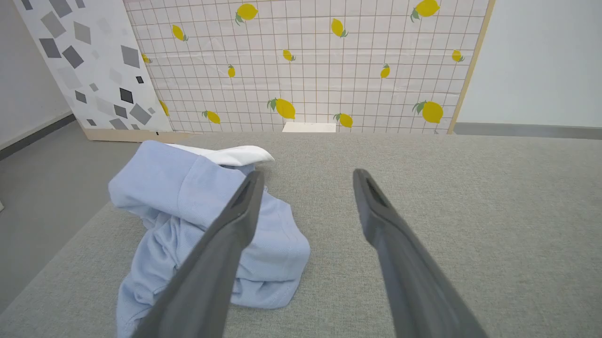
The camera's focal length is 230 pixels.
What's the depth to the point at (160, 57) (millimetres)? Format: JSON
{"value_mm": 912}
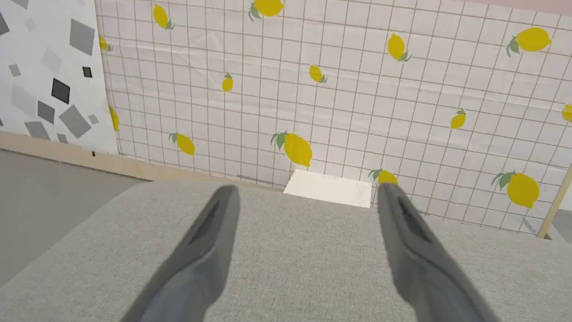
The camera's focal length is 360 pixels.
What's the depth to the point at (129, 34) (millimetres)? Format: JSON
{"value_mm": 951}
